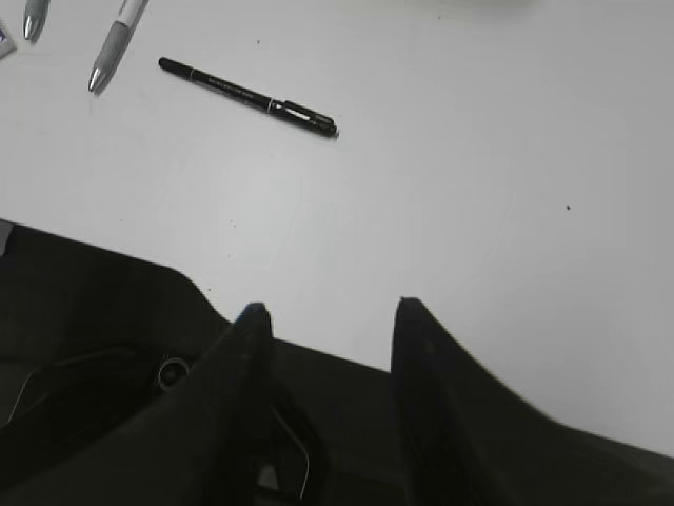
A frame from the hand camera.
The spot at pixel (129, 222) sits 35 centimetres from the camera.
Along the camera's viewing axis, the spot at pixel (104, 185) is 36 centimetres out.
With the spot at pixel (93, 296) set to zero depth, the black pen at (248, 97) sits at -68 centimetres.
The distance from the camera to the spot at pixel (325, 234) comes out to 34 centimetres.
